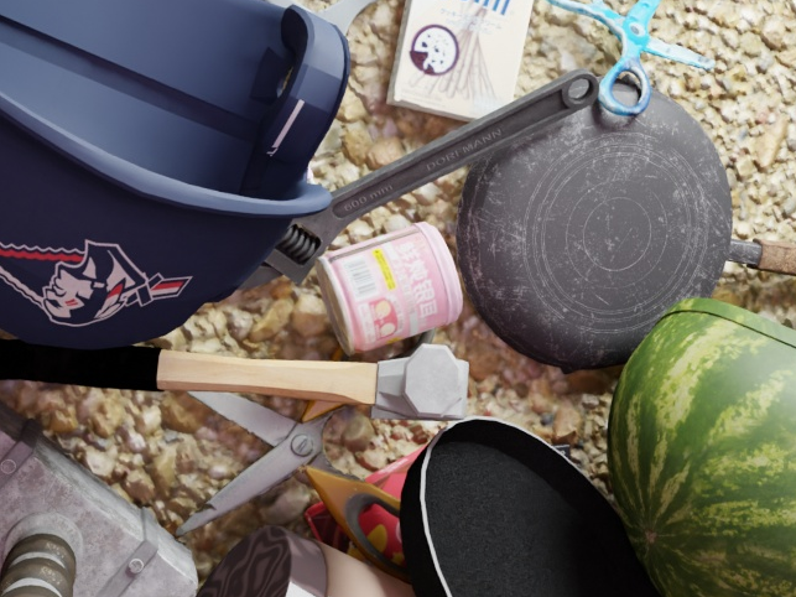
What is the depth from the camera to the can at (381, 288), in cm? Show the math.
Edges: (328, 308), (456, 267)
Physical span across the view ≈ 8.5 cm
Apparent span = √((456 - 328)² + (308 - 267)²) = 134 px
Focal length ≈ 1140 px
Depth = focal length × physical span / apparent span = 1140 × 8.5 / 134 = 72.3 cm
